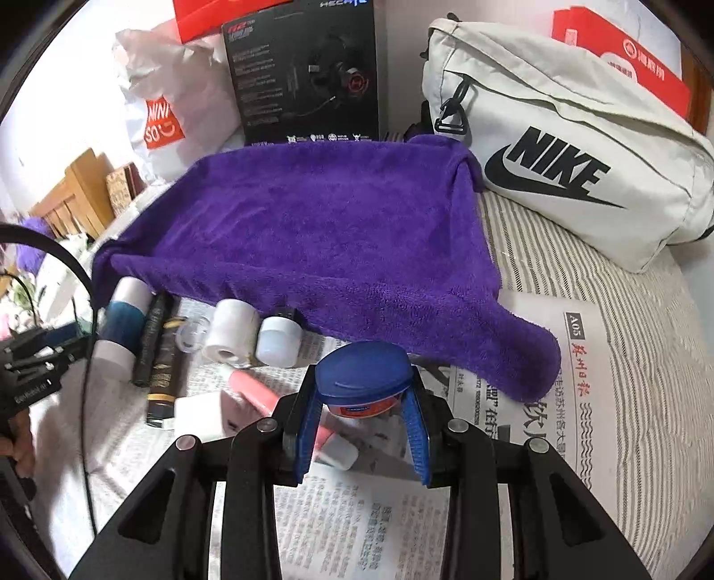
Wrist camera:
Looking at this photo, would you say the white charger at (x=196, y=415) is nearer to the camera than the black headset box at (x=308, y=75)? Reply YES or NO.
YES
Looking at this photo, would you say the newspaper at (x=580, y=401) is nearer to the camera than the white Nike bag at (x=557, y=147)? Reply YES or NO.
YES
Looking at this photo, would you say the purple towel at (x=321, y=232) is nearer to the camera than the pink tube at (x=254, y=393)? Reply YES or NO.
NO
